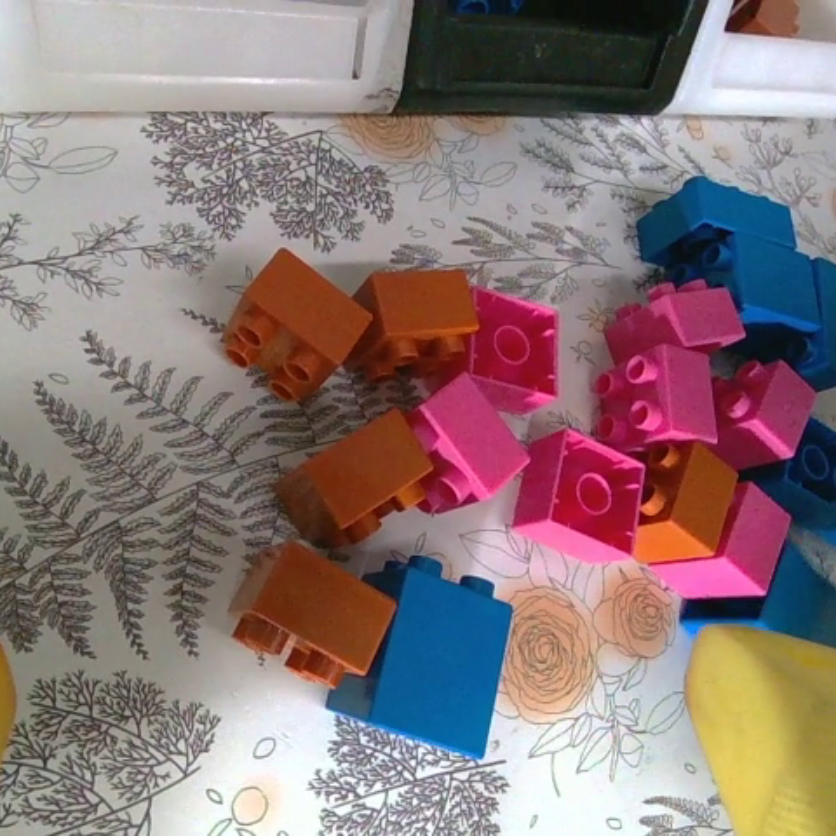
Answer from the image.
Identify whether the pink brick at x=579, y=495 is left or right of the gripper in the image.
Right.

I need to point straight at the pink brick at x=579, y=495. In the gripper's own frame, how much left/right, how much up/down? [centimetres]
Right by 7.2 cm, then down by 3.8 cm.

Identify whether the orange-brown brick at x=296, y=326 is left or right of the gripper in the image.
Left.

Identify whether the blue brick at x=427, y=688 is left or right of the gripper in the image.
Right.

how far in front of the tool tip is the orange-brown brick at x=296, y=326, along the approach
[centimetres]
About 10.1 cm.

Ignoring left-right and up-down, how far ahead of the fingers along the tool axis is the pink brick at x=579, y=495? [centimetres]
About 10.5 cm.

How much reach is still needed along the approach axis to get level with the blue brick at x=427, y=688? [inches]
About 1.9 in.

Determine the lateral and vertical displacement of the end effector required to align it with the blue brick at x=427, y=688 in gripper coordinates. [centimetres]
Right by 2.0 cm, then down by 5.8 cm.

